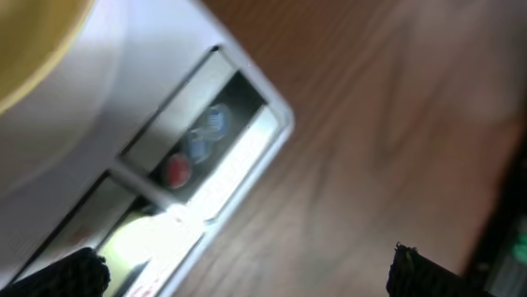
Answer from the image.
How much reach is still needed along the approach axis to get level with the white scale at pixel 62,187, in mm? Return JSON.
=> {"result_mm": 27}
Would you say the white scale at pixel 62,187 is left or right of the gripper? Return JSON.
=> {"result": "left"}
